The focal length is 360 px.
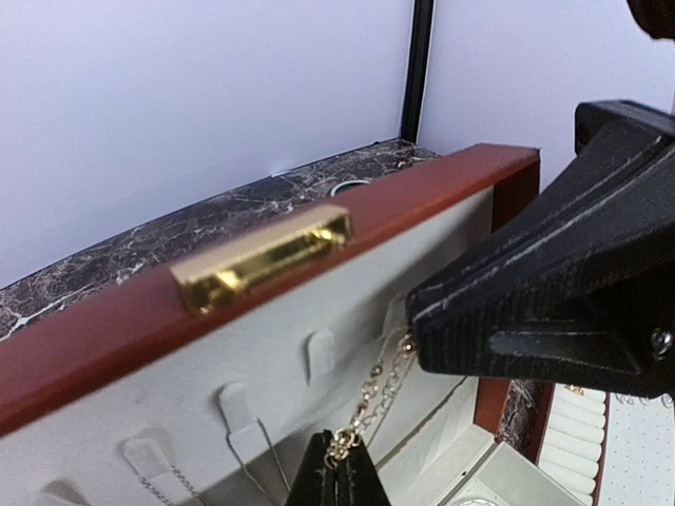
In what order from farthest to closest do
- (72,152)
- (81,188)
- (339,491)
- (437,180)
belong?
1. (81,188)
2. (72,152)
3. (437,180)
4. (339,491)

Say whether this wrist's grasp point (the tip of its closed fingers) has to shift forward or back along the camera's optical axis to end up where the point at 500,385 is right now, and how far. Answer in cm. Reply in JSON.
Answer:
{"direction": "forward", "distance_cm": 8.2}

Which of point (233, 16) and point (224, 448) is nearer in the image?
point (224, 448)

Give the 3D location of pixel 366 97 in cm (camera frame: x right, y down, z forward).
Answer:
(7.5, -31.2, 67.1)

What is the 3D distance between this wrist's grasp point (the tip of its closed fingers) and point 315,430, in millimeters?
15

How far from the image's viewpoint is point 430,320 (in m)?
0.070

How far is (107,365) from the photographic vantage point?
0.045 m

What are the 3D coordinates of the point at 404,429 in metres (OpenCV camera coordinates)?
(0.033, 0.075, 0.142)

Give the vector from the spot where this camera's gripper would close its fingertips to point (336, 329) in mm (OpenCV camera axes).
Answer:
(0, -35, 1)

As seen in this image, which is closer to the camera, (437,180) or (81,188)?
(437,180)

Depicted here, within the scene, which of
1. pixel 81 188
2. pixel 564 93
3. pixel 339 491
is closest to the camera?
pixel 339 491

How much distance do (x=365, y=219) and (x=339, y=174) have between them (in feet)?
1.731

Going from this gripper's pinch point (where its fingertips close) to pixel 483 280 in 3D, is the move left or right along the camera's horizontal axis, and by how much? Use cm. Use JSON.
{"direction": "right", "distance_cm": 2.8}

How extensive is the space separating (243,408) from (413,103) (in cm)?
80.0

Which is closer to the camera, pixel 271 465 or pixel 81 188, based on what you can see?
pixel 271 465

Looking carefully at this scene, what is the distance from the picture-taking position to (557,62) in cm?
48.8

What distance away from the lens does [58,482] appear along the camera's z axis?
0.054 metres

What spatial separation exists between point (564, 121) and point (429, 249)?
62.4cm

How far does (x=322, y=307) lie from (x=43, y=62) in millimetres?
453

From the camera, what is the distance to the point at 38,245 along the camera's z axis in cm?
38.1

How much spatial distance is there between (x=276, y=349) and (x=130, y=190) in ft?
1.534

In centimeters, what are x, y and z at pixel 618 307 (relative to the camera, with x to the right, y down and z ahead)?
(7.8, 1.4, 7.5)

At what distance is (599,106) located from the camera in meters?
0.084

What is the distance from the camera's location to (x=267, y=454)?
9.5 cm

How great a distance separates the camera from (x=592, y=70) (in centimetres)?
44.4

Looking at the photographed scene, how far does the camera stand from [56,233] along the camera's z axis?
395 mm

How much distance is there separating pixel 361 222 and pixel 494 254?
2.9 centimetres
